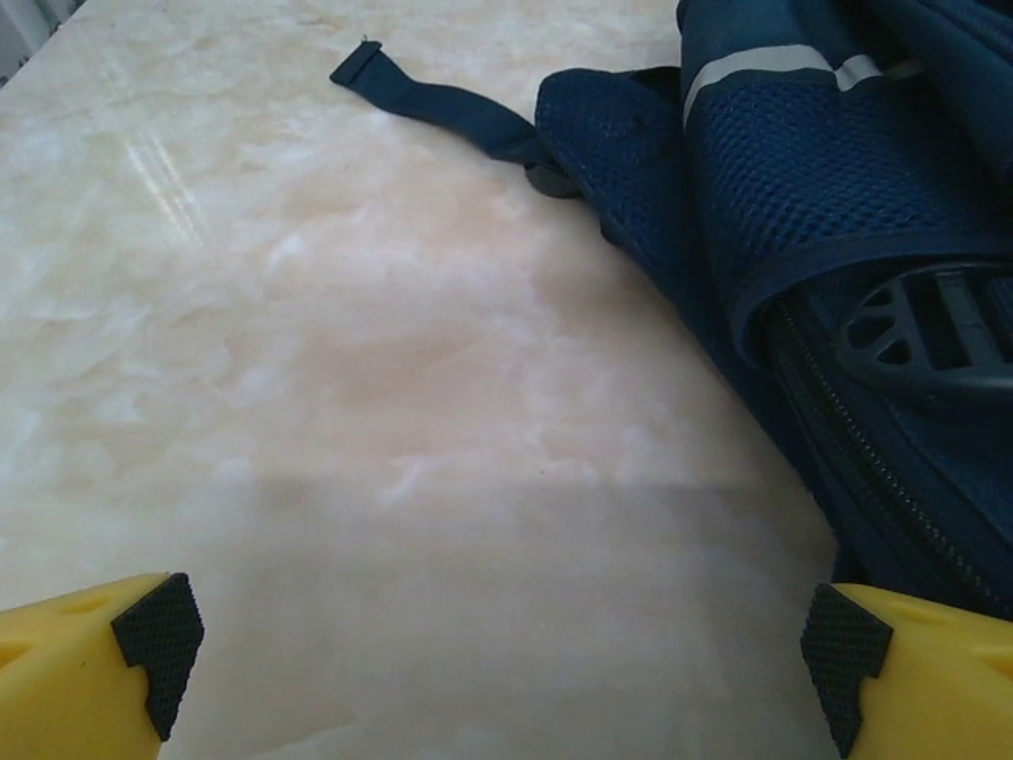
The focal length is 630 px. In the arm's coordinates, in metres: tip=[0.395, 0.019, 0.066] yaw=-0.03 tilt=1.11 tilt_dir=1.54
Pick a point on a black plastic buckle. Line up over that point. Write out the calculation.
Black plastic buckle: pixel (934, 325)
Going straight down, the gripper lands at: (503, 690)
Offset right in the picture ≈ 0.080 m
Offset up in the picture ≈ 0.047 m
Picture right, in the arm's axes = (cos(yaw), sin(yaw)) = (cos(-0.03), sin(-0.03)) = (1.000, -0.030)
Picture up, in the arm's axes = (-sin(yaw), cos(yaw)) = (0.030, 1.000)
Move = offset right · picture right + offset up · picture up = 0.080 · (1.000, -0.030) + 0.047 · (0.030, 1.000) = (0.081, 0.045) m
Goal = tip + move = (0.395, 0.019) + (0.081, 0.045) = (0.476, 0.064) m
Distance to move = √(0.081² + 0.045²) = 0.093 m
Lined up before the move (within 0.02 m)? 0.093 ≥ 0.02, so no
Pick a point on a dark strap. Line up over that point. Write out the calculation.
Dark strap: pixel (436, 98)
Going straight down, the gripper lands at: (503, 690)
Offset right in the picture ≈ -0.028 m
Offset up in the picture ≈ 0.230 m
Picture right, in the arm's axes = (cos(yaw), sin(yaw)) = (cos(-0.03), sin(-0.03)) = (1.000, -0.030)
Picture up, in the arm's axes = (-sin(yaw), cos(yaw)) = (0.030, 1.000)
Move = offset right · picture right + offset up · picture up = -0.028 · (1.000, -0.030) + 0.230 · (0.030, 1.000) = (-0.021, 0.231) m
Goal = tip + move = (0.395, 0.019) + (-0.021, 0.231) = (0.374, 0.250) m
Distance to move = √((-0.021)² + 0.231²) = 0.232 m
Lined up before the move (within 0.02 m)? 0.232 ≥ 0.02, so no
